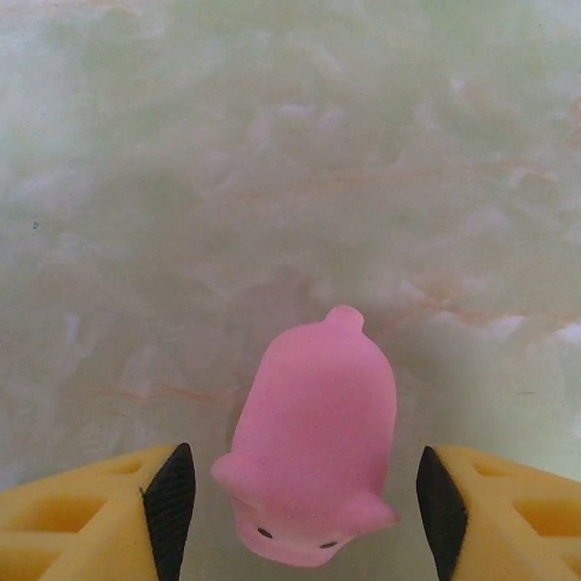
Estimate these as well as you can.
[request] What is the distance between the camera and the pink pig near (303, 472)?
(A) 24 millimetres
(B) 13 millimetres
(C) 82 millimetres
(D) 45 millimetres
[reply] C
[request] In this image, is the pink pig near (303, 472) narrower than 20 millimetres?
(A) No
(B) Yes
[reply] A
